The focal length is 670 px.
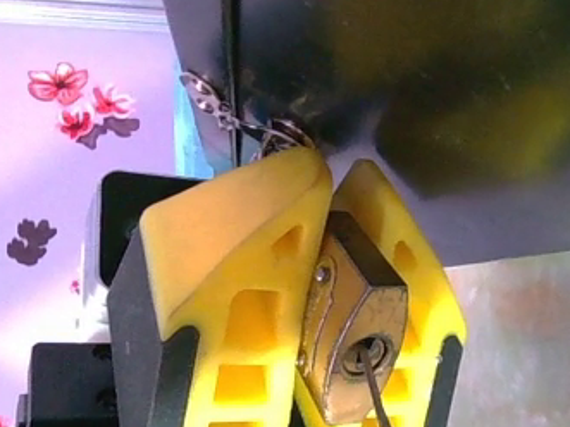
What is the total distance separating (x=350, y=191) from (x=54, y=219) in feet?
2.474

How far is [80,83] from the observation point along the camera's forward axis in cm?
88.1

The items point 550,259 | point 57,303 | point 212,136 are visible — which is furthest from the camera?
point 57,303

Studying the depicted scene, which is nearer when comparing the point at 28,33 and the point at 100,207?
the point at 100,207

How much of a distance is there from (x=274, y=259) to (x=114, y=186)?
4.05 inches

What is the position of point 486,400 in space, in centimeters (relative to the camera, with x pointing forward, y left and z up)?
(41.2, -12.7, -11.9)

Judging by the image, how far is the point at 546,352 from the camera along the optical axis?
0.326 meters

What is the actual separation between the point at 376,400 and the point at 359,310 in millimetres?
18

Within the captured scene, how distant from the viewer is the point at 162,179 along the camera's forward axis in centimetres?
21.3

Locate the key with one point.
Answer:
[376, 402]

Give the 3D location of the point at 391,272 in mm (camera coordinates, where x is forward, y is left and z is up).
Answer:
(109, -18, -10)

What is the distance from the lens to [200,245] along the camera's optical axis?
0.121m

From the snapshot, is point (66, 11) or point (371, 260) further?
point (66, 11)

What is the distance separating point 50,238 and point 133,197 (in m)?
0.659

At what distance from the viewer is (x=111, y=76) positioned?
88.6 cm

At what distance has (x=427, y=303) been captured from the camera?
0.128 meters

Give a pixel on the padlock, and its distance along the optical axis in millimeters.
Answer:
[350,343], 109 millimeters

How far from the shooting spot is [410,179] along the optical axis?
138mm

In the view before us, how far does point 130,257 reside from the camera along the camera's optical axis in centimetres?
14.3
